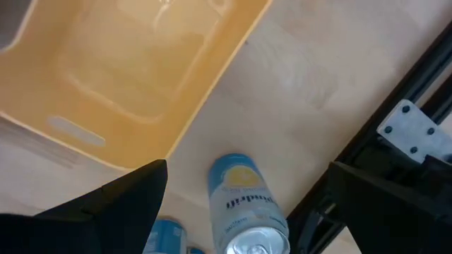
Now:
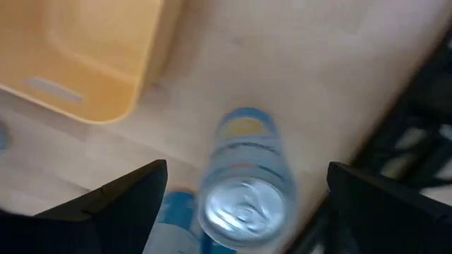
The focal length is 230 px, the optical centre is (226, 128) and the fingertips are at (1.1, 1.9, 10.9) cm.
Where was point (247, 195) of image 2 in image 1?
[260, 239]
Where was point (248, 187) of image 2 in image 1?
[262, 233]
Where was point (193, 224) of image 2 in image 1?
[181, 251]
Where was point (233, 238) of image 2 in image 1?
out of view
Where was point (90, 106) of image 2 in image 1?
[114, 152]
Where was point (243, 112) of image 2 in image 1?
[235, 159]
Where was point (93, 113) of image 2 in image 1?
[117, 158]
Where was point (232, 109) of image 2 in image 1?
[221, 152]
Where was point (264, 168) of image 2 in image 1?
[273, 218]
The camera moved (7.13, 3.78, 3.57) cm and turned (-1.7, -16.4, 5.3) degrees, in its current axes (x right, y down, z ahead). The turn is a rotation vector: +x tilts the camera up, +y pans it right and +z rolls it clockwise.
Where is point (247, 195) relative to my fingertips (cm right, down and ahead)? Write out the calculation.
Match in image 1: (260, 239)
Lens distortion: small
Corrected for the turn = (260, 239) rotated by (1.7, 16.4, -5.3) degrees = (342, 234)
Shift in x = 342 - 247 = 95 px
Pixels from centre = 342 - 226 = 116 px
Depth = (focal length × move right - pixels from centre × move ahead) / shift = (230 × 7.13 - 116 × 3.57) / 95 = (1639.9 - 414.12) / 95 = 1225.78 / 95 = 12.9 cm
Right of the camera = (x - centre x) × depth / focal length = (247 - 226) × 12.9 / 230 = 1.2 cm
Down from the camera = (y - centre y) × depth / focal length = (195 - 128) × 12.9 / 230 = 3.8 cm
From the fingertips = (right, down, depth) - fingertips = (1.2, 3.8, 12.9) - (1.1, 1.9, 10.9) = (0.1, 1.9, 2.0) cm
Would closing now pinch that exact spot? no
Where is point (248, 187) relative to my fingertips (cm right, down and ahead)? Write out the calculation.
Match in image 1: (262, 233)
Lens distortion: small
Corrected for the turn = (262, 233) rotated by (1.7, 16.4, -5.3) degrees = (344, 227)
Shift in x = 344 - 248 = 96 px
Pixels from centre = 344 - 226 = 118 px
Depth = (focal length × move right - pixels from centre × move ahead) / shift = (230 × 7.13 - 118 × 3.57) / 96 = (1639.9 - 421.26) / 96 = 1218.64 / 96 = 12.7 cm
Right of the camera = (x - centre x) × depth / focal length = (248 - 226) × 12.7 / 230 = 1.2 cm
Down from the camera = (y - centre y) × depth / focal length = (187 - 128) × 12.7 / 230 = 3.3 cm
From the fingertips = (right, down, depth) - fingertips = (1.2, 3.3, 12.7) - (1.1, 1.9, 10.9) = (0.1, 1.4, 1.8) cm
Would closing now pinch that exact spot? no
